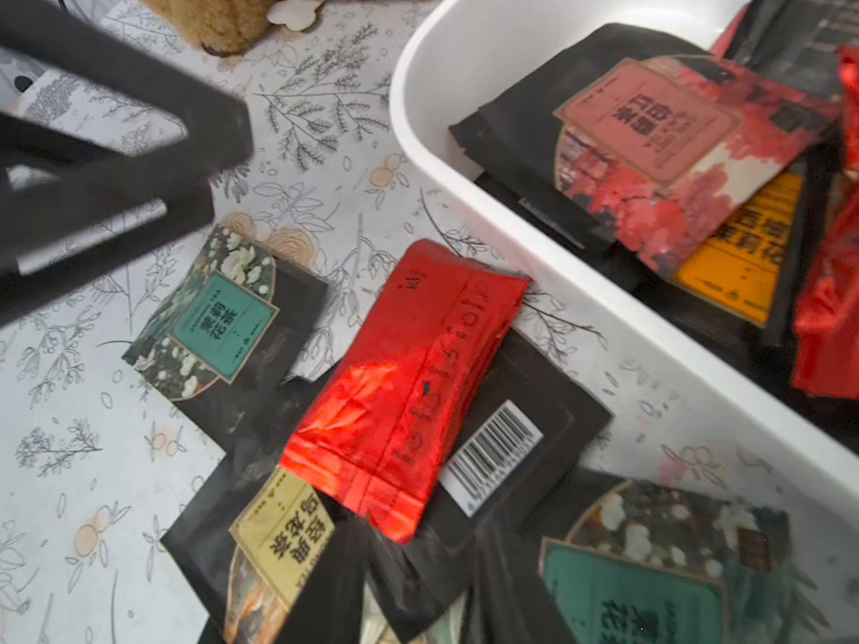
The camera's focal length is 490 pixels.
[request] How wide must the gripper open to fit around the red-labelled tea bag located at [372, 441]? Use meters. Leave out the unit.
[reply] 0.048
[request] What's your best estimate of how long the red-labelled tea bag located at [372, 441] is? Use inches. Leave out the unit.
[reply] 3.7
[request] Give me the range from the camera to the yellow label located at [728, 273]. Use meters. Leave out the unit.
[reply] 0.148
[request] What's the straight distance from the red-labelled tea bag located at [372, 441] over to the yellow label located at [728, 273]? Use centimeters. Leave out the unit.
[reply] 12.3
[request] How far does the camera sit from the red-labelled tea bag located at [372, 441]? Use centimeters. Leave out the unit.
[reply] 16.4
